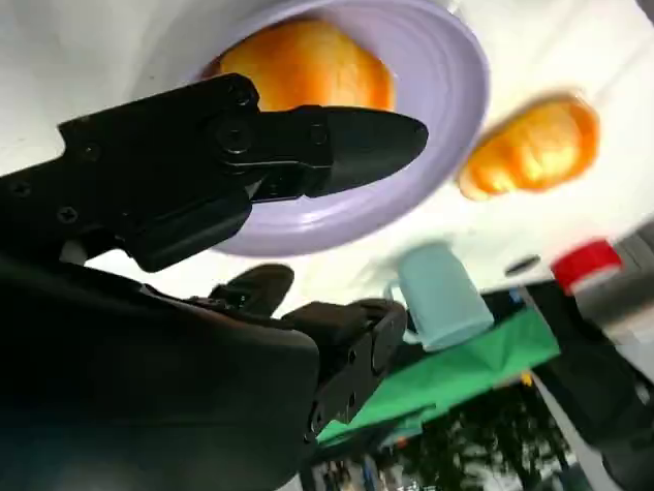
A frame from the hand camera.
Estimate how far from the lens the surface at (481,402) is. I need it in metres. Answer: Approximately 4.322 metres.
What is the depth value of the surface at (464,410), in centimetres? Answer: About 434.7 centimetres.
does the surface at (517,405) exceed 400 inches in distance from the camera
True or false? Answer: false
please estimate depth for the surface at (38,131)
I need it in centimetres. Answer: The camera is 18.6 centimetres from the surface at (38,131).
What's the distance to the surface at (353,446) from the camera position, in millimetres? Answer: Maybe 1197 millimetres.
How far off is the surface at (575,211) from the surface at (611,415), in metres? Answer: That's roughly 0.951 metres.
